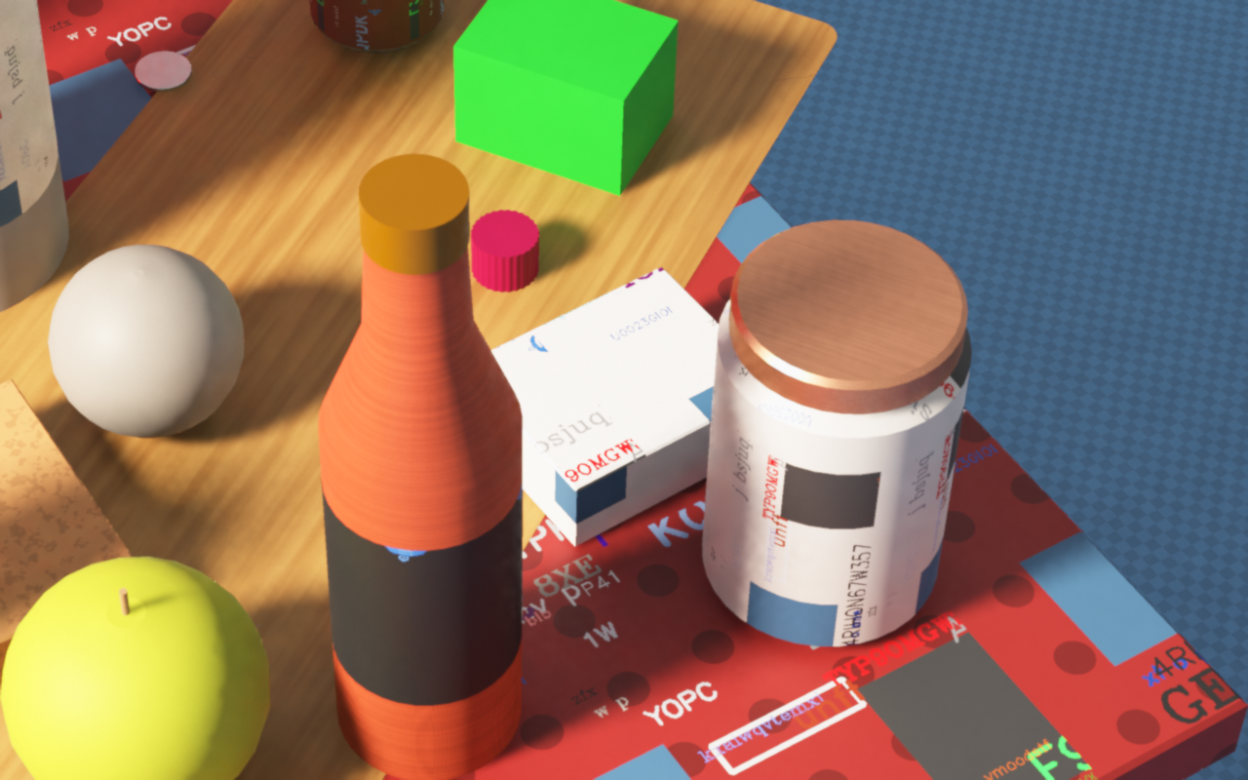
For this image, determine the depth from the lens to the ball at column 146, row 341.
Around 105cm.
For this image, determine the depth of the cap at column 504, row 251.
Around 114cm.
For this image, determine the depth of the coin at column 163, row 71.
Around 122cm.
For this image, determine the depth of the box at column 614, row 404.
Around 107cm.
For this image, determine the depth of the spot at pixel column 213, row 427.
Around 110cm.
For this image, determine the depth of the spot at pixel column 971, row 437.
Around 111cm.
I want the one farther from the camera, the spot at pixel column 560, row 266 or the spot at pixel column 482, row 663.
The spot at pixel column 560, row 266.
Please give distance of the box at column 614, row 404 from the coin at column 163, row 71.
Around 26cm.
